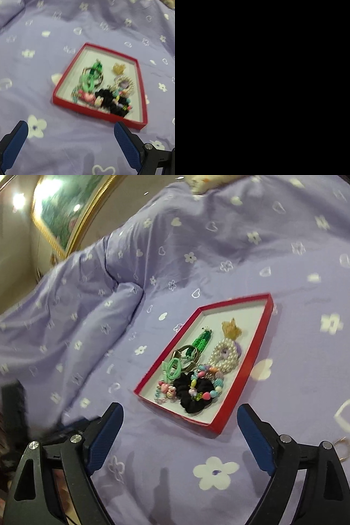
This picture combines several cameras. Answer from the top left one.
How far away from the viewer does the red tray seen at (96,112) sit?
Approx. 22.5 cm.
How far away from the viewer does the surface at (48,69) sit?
Approx. 30.2 cm.
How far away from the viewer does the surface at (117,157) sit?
Approx. 14.9 cm.
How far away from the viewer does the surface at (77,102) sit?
Approx. 25.5 cm.
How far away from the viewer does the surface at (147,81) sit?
Approx. 37.8 cm.
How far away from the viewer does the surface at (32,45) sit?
Approx. 36.1 cm.
